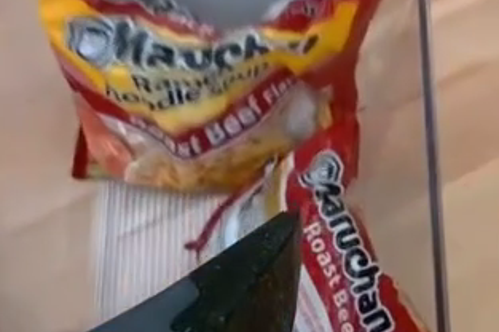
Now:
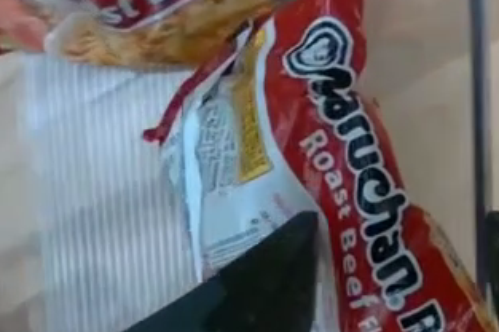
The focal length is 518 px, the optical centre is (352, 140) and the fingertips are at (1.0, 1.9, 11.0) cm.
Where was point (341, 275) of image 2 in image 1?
[338, 323]
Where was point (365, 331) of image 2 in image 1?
out of view
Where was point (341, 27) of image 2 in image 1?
[336, 157]
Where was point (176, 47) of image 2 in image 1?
[221, 174]
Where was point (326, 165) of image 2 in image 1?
[319, 248]
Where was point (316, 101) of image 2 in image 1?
[317, 203]
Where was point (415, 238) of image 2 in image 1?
[388, 297]
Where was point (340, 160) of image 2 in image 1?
[329, 245]
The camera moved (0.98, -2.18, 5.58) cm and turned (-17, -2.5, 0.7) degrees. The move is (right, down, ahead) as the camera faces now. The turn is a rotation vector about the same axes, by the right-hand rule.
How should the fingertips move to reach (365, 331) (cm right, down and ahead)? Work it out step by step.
Same point in image 1: out of view, so can't triangulate
Depth ≈ 9.4 cm
Right of the camera = (x - centre x) × depth / focal length = (365 - 352) × 9.4 / 518 = 0.2 cm
Down from the camera = (y - centre y) × depth / focal length = (331 - 140) × 9.4 / 518 = 3.5 cm
Offset = (right, down, depth) - fingertips = (0.2, 3.5, 9.4) - (1.0, 1.9, 11.0) = (-0.8, 1.6, -1.6) cm
Between the fingers? yes
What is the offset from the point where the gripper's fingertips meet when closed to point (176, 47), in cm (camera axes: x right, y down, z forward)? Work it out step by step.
Same point in image 1: (221, 174)
Lens distortion: small
Corrected for the turn = (221, 174) rotated by (17, 2.5, -0.7) degrees = (242, 20)
Disparity in x = 242 - 176 = 66 px
Pixels from centre = 242 - 352 = -110 px
Depth = (focal length × move right - pixels from centre × move ahead) / disparity = (518 × 0.98 - (-110) × 5.58) / 66 = (507.64 - (-613.8)) / 66 = 1121.44 / 66 = 17.0 cm
Right of the camera = (x - centre x) × depth / focal length = (176 - 352) × 17.0 / 518 = -5.8 cm
Down from the camera = (y - centre y) × depth / focal length = (47 - 140) × 17.0 / 518 = -3.1 cm
Offset = (right, down, depth) - fingertips = (-5.8, -3.1, 17.0) - (1.0, 1.9, 11.0) = (-6.8, -5.0, 6.0) cm
Between the fingers? no
